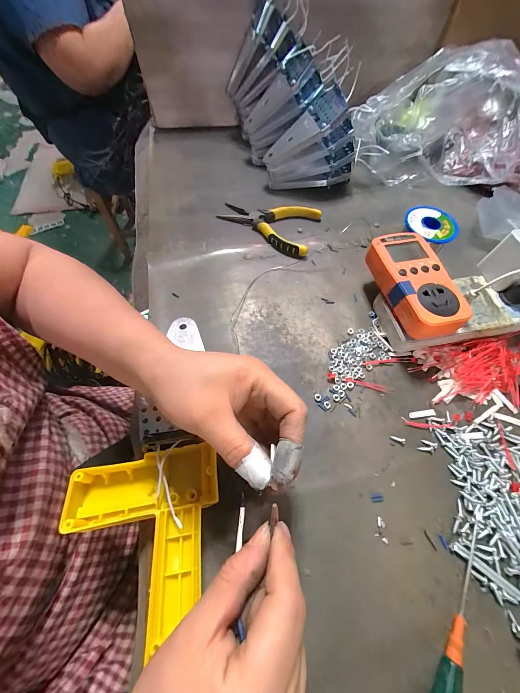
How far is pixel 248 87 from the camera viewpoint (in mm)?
446

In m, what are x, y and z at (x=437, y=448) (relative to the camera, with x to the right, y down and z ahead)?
(0.175, 0.098, 0.267)

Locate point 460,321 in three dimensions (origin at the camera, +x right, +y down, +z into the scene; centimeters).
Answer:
(19.9, -2.6, 25.8)

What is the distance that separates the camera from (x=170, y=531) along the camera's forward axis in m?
0.23

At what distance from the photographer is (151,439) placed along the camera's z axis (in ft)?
0.76

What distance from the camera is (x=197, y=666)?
130 millimetres

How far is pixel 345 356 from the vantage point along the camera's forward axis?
308 millimetres

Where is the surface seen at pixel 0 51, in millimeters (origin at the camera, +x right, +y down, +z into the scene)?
(-613, -705, 649)

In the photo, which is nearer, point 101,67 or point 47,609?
point 47,609

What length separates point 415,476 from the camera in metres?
0.26

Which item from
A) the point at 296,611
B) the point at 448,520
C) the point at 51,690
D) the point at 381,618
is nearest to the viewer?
the point at 296,611

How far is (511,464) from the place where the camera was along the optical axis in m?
0.26

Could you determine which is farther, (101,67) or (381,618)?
(101,67)

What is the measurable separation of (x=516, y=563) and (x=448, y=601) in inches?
2.65

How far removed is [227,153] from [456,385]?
0.52m

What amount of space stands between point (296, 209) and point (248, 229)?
0.273 ft

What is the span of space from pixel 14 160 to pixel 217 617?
2.43 metres

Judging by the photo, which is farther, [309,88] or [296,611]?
[309,88]

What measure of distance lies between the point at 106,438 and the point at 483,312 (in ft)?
1.55

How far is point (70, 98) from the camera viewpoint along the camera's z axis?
69.2 cm

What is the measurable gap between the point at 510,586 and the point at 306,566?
0.16 m

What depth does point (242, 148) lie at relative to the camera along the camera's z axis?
515 mm

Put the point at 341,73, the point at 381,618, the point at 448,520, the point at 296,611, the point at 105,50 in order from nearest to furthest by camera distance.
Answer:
the point at 296,611
the point at 381,618
the point at 448,520
the point at 341,73
the point at 105,50
